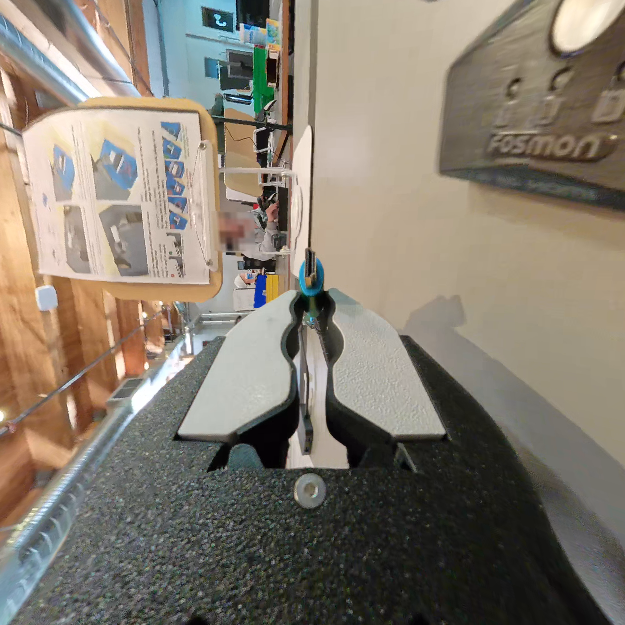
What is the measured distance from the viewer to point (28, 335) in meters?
2.798

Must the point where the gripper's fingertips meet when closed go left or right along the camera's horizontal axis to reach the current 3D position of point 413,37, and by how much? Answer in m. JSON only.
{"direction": "right", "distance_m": 0.058}

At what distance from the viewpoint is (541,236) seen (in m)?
0.087

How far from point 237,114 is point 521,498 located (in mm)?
2416

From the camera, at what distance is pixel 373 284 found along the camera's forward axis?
203 millimetres

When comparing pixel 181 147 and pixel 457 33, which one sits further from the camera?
pixel 181 147

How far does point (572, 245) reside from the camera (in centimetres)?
7.8

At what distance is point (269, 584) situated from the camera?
3.9 centimetres

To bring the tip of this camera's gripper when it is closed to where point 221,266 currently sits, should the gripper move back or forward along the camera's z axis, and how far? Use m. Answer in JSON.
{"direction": "forward", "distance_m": 0.352}

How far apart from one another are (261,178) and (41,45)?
2.931 meters

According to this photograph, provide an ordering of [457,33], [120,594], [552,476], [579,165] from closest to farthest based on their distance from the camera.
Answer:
[120,594] < [579,165] < [552,476] < [457,33]

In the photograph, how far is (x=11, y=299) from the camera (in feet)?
8.829

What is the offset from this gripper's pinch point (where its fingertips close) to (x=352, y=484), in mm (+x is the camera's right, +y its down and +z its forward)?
(9, 43, -93)

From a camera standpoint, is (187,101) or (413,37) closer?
(413,37)

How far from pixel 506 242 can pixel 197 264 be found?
48.9 centimetres

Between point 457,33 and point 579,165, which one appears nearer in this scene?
point 579,165

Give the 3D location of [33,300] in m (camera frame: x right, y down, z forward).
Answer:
(-2.913, -0.121, 2.736)

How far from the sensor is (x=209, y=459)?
0.192ft

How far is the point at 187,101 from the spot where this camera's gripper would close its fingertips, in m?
0.488

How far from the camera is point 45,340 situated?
2.847 metres

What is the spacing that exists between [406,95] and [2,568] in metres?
3.291

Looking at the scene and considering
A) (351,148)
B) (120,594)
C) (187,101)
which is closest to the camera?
(120,594)

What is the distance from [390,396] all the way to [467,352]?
2.58 inches

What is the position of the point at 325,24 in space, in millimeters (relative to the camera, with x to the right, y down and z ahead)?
(15, -336, 306)

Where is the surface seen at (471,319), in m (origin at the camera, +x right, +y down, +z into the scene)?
(0.070, 0.003, 0.115)

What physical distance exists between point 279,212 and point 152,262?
4.110 ft

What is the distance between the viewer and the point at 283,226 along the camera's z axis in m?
1.637
